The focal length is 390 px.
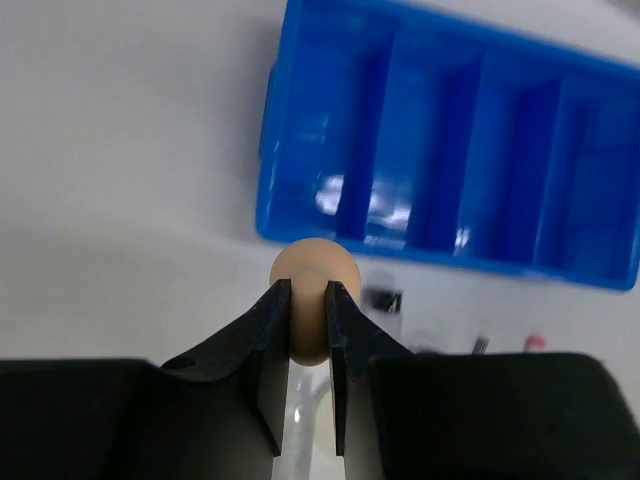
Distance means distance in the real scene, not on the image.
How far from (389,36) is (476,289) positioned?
0.262 meters

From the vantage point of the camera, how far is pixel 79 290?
0.347 meters

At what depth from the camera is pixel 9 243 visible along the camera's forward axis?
33.5 cm

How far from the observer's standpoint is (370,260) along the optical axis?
39.2 cm

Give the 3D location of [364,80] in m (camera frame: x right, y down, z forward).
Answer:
(0.040, -0.157, 0.372)

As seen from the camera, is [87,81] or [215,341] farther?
[87,81]

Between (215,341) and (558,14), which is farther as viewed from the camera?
(558,14)

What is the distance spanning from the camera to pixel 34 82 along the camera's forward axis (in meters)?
0.330

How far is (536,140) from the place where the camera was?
372 mm

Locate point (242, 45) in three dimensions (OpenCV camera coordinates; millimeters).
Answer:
(-74, -183, 356)

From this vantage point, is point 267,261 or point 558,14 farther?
point 558,14

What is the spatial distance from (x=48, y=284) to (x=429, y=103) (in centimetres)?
39.2

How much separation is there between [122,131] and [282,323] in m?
0.314

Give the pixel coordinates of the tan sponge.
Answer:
[315,270]

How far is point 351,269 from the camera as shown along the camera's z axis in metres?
0.156

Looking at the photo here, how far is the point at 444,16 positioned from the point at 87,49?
11.85 inches

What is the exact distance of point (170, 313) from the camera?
36.2 centimetres

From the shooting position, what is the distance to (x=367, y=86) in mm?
368
